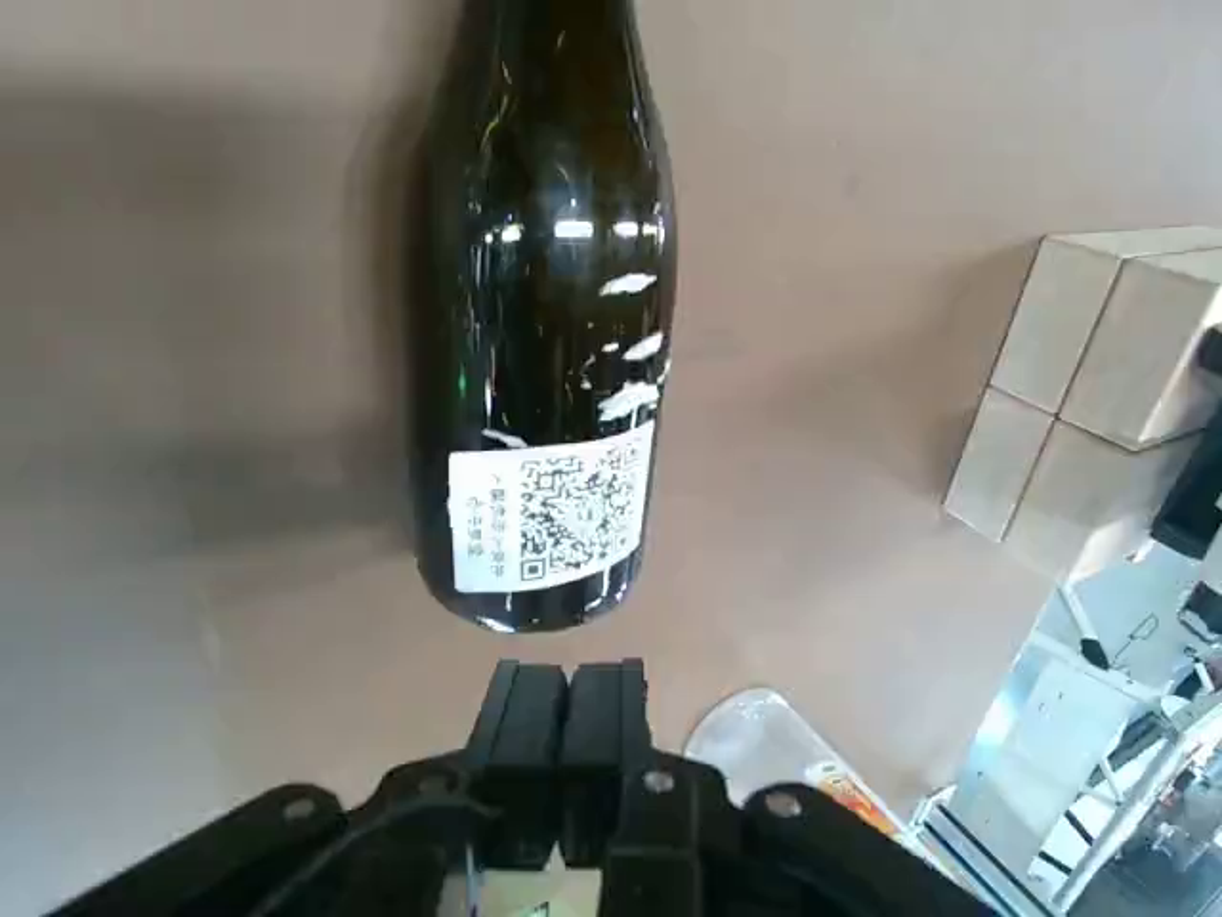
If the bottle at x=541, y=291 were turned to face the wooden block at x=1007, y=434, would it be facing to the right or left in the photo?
right

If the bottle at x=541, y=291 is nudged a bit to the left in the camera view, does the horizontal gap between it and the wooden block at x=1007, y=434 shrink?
no

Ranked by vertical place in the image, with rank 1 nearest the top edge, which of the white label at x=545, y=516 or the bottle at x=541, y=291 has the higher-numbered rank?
the white label

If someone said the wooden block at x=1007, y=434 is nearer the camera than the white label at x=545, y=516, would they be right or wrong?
wrong

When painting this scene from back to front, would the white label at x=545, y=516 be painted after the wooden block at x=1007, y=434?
yes

